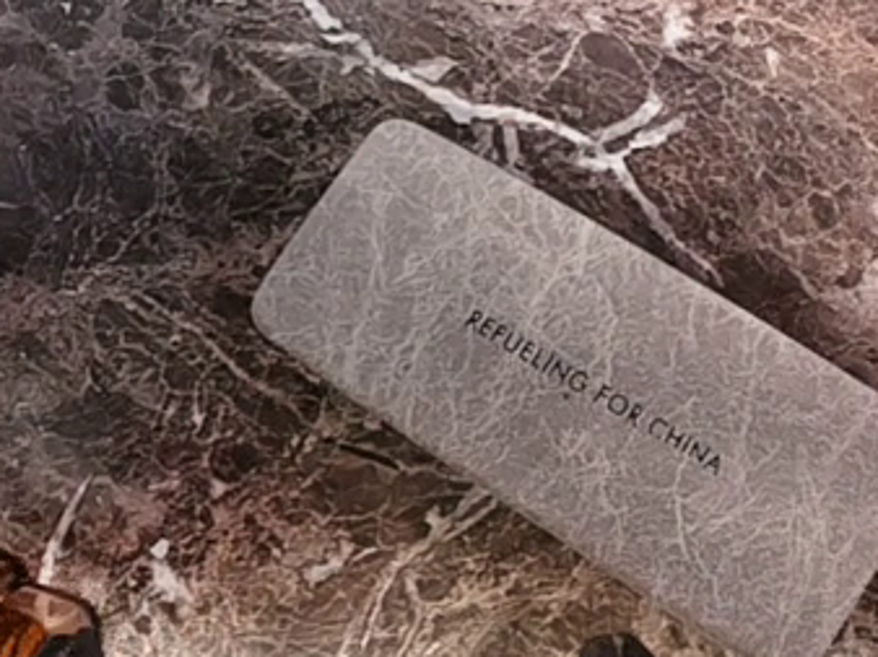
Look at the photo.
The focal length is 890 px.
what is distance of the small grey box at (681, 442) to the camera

The depth is 18.0cm.

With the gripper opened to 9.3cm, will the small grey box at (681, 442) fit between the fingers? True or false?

true

